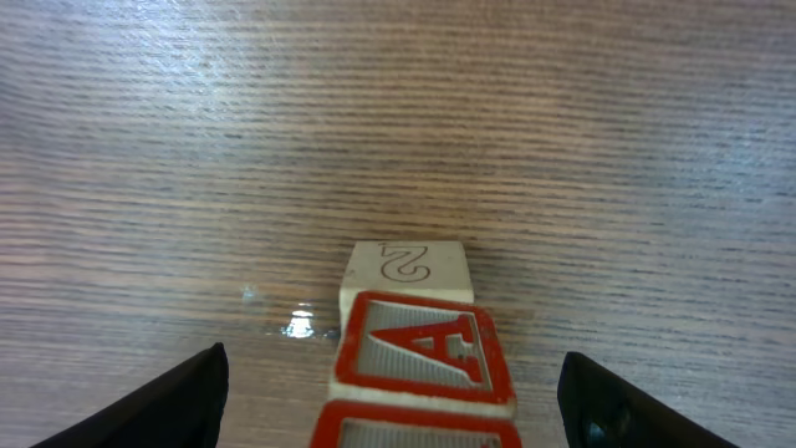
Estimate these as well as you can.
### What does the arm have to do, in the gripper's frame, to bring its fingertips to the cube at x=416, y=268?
Head 5 millimeters right, 19 millimeters up and 15 millimeters forward.

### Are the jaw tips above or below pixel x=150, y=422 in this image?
The jaw tips appear above pixel x=150, y=422 in the image.

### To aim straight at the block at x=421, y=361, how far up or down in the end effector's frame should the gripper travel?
20 millimeters up.

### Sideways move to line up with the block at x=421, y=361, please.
5 millimeters right to line up with the block at x=421, y=361.

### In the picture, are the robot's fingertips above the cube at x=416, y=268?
No.

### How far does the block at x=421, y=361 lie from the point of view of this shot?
Estimated at 70 millimeters.

